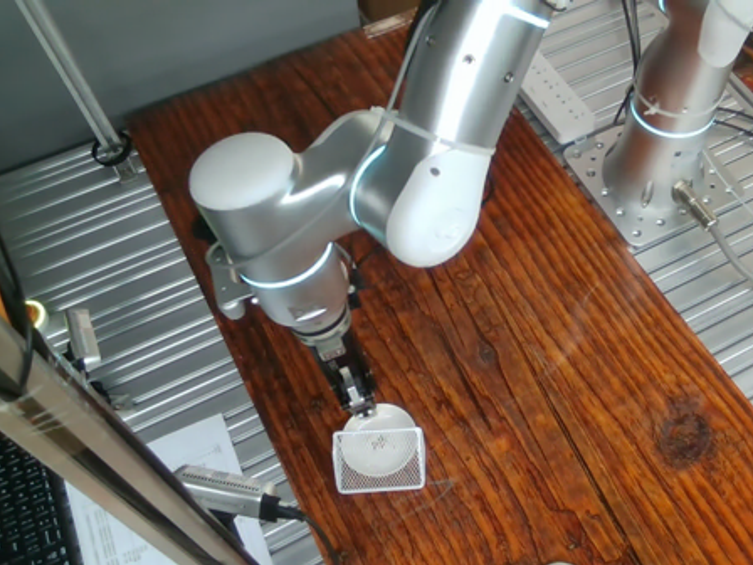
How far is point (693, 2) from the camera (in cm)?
91.9
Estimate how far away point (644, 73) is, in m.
1.06
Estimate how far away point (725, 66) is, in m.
1.01
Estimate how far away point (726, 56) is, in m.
0.99
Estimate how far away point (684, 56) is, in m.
0.99
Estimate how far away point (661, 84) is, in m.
1.04
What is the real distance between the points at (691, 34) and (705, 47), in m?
0.02
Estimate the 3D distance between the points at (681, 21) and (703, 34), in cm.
3.3
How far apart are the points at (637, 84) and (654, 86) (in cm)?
4.5
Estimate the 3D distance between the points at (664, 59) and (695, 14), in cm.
9.6
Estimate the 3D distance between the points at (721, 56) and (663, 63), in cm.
7.6
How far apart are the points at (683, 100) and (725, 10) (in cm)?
16.0
